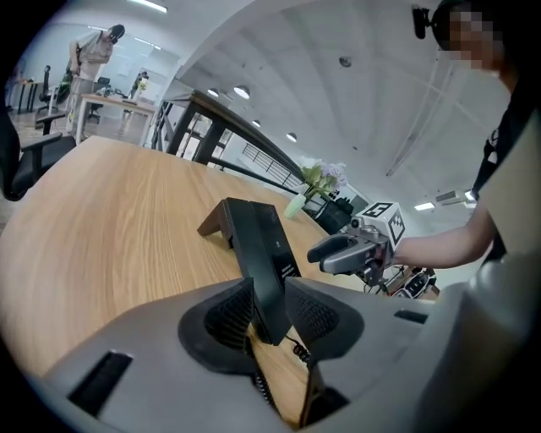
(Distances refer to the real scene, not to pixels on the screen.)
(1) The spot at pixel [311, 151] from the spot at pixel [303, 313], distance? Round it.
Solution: 669 centimetres
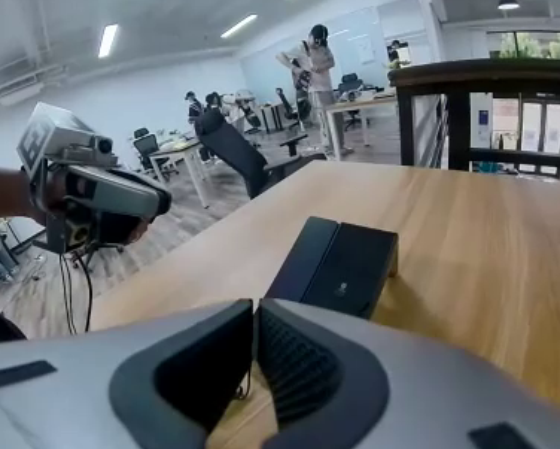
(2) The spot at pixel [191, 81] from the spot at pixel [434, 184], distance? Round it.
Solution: 562 centimetres
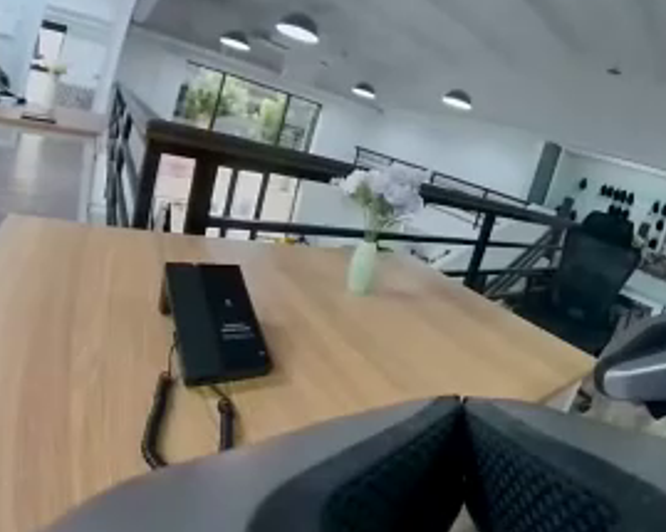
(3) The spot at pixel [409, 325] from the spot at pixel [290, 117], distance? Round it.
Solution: 728 centimetres
